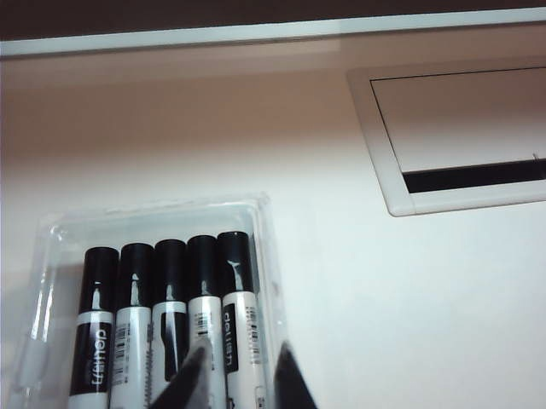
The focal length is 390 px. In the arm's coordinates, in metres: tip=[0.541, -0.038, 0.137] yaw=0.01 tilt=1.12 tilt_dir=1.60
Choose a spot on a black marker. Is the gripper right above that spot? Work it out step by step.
Black marker: at (240, 320)
Where the gripper would land: (257, 406)
Gap right in the picture ≈ -0.010 m
Gap up in the picture ≈ 0.033 m
Picture right, in the arm's axes = (cos(yaw), sin(yaw)) = (cos(0.01), sin(0.01)) = (1.000, 0.010)
Picture up, in the arm's axes = (-sin(yaw), cos(yaw)) = (-0.010, 1.000)
Move = gap right * picture right + gap up * picture up = -0.010 * (1.000, 0.010) + 0.033 * (-0.010, 1.000) = (-0.010, 0.033) m
Target = tip + move = (0.541, -0.038) + (-0.010, 0.033) = (0.531, -0.005) m
Length of the move = sqrt((-0.010)^2 + 0.033^2) = 0.034 m
Lined up (within 0.02 m)? 0.034 >= 0.02, so no
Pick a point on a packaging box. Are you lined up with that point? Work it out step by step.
Packaging box: at (264, 224)
Where the gripper would land: (257, 406)
Gap right in the picture ≈ -0.001 m
Gap up in the picture ≈ 0.086 m
Picture right, in the arm's axes = (cos(yaw), sin(yaw)) = (cos(0.01), sin(0.01)) = (1.000, 0.010)
Picture up, in the arm's axes = (-sin(yaw), cos(yaw)) = (-0.010, 1.000)
Move = gap right * picture right + gap up * picture up = -0.001 * (1.000, 0.010) + 0.086 * (-0.010, 1.000) = (-0.002, 0.086) m
Target = tip + move = (0.541, -0.038) + (-0.002, 0.086) = (0.539, 0.048) m
Length of the move = sqrt((-0.002)^2 + 0.086^2) = 0.086 m
Lined up (within 0.02 m)? 0.086 >= 0.02, so no
